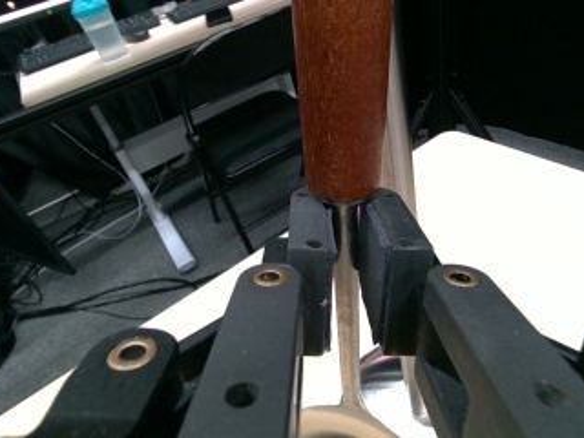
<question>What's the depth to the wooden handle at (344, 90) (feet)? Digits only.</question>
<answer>0.3</answer>
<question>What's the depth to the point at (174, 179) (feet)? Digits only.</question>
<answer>6.4</answer>
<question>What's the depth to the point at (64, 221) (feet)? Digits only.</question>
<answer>6.1</answer>
